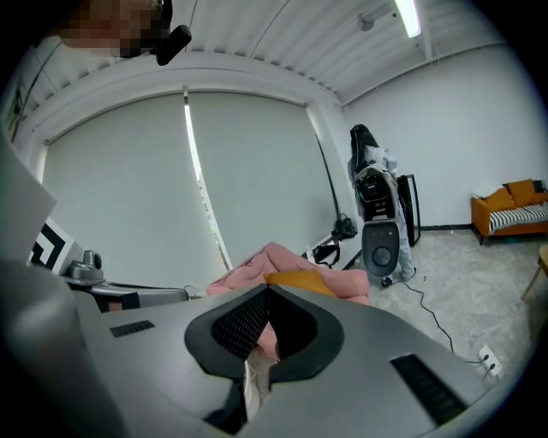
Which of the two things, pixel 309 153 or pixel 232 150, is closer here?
pixel 232 150

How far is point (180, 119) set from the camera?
2.797ft

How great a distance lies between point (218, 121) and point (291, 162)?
0.904 metres

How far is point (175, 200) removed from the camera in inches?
34.21

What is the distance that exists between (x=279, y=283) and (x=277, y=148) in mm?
1357

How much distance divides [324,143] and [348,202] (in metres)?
0.990

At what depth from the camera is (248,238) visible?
1.117 meters

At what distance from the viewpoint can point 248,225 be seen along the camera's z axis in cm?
112.5

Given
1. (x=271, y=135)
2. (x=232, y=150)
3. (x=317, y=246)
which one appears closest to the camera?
(x=232, y=150)

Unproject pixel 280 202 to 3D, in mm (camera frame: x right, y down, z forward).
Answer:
(75, -171, 1336)

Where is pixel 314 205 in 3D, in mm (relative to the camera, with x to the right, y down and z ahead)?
(541, -170, 1638)

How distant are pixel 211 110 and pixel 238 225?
3.784ft

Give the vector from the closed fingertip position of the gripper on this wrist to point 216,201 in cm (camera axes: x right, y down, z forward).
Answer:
(-45.1, -19.2, 87.8)

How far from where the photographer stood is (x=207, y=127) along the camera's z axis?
0.956m

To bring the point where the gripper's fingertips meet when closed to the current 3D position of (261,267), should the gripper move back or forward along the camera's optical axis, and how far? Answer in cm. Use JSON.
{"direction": "forward", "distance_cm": 67.8}

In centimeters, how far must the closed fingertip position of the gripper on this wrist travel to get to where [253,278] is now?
67.6

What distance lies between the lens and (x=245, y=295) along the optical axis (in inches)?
3.54

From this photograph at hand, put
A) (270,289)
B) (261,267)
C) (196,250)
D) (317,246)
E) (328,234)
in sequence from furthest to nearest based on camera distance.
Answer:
(328,234) → (317,246) → (196,250) → (261,267) → (270,289)

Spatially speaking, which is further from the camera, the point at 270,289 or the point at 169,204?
the point at 169,204

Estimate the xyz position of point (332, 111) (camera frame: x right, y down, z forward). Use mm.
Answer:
(1064, -1922, 1804)

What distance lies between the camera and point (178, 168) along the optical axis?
0.877 meters

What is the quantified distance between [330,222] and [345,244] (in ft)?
1.254

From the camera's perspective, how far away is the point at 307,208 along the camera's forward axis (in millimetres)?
1562

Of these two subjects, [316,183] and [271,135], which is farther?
[316,183]

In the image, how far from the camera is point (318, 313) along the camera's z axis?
6.3 centimetres

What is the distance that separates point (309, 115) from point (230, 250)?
7.540 feet

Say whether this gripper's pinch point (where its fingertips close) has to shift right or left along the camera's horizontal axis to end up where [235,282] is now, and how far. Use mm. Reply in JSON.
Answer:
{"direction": "left", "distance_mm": 186}
